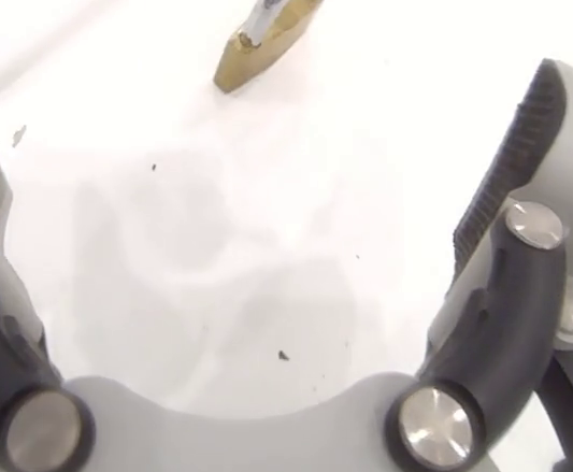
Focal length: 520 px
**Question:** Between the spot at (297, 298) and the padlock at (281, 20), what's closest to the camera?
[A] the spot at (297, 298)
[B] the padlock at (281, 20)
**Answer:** [B]

